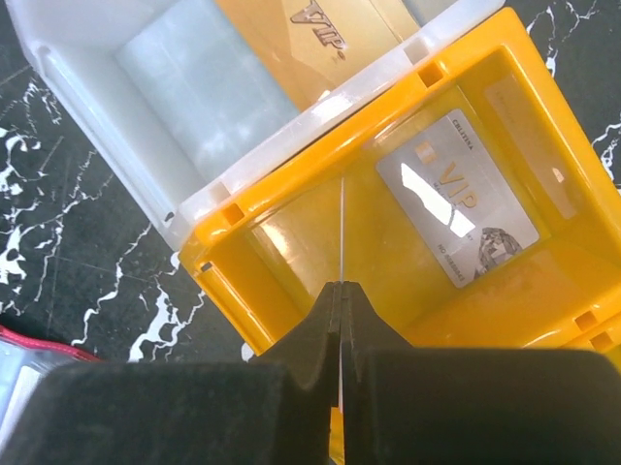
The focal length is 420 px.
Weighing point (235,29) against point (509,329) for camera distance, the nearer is point (509,329).
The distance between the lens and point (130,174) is 21.2 cm.
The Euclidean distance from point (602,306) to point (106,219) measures 26.1 cm.
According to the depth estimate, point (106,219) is 26.2 cm from the camera.
